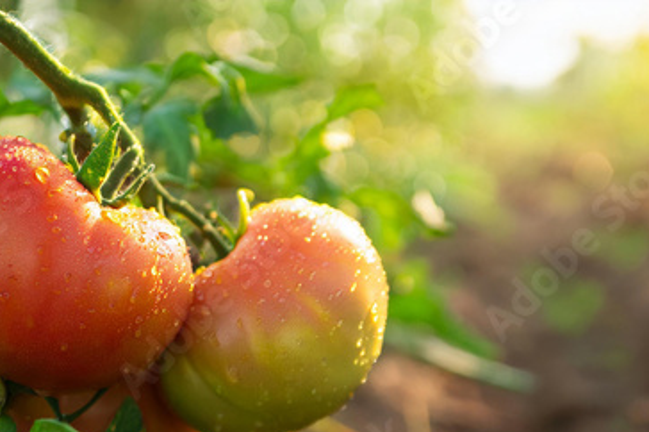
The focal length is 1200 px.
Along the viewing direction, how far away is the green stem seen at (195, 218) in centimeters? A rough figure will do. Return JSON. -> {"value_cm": 38}
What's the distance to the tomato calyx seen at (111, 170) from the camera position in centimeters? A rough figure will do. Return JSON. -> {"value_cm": 34}
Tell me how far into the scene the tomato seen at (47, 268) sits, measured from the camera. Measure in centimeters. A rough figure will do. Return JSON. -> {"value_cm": 32}
